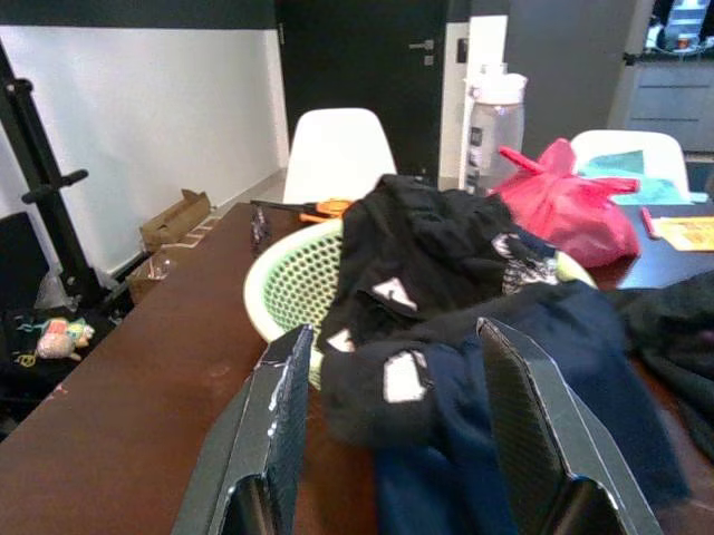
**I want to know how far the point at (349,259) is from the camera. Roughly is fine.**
about 48 cm

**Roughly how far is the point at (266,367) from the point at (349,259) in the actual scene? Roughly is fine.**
about 40 cm

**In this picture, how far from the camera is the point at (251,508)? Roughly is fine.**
about 7 cm

